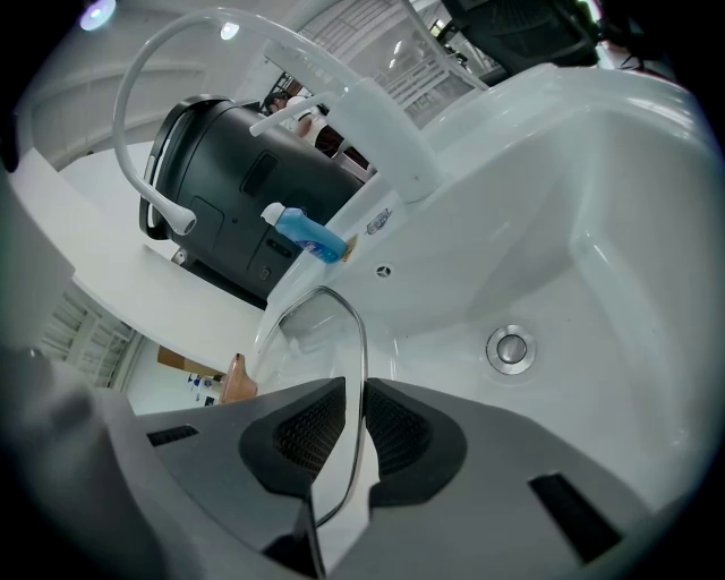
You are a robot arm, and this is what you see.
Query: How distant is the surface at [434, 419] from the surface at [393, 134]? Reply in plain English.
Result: My estimate is 18.5 centimeters.
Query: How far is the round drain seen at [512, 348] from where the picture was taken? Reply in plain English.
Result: I'd estimate 15.6 centimeters.
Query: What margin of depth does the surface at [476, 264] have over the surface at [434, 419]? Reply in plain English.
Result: Roughly 11.4 centimeters farther from the camera.
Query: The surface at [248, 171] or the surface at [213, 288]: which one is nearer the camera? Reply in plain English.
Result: The surface at [248, 171], I think.
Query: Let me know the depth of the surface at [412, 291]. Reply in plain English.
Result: It's 21.2 centimeters away.
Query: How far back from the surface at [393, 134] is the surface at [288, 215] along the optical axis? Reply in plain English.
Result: Something like 8.2 centimeters.
